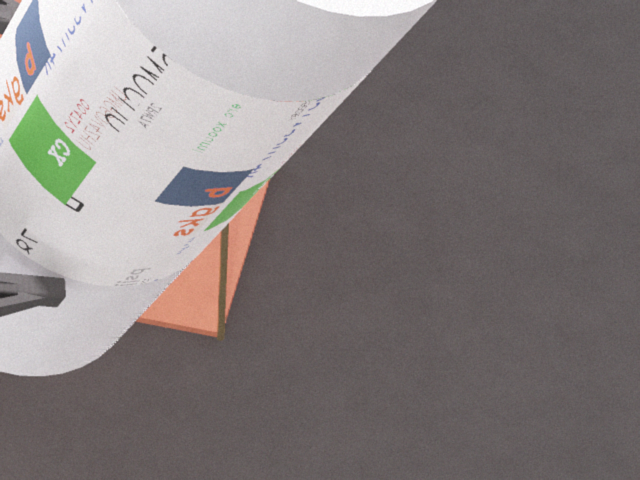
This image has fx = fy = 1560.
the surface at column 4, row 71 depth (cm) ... 44
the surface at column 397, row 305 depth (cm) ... 188
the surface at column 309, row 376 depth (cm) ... 179
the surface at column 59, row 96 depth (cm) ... 41
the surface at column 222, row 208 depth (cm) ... 45
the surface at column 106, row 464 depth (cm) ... 169
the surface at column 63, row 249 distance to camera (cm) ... 46
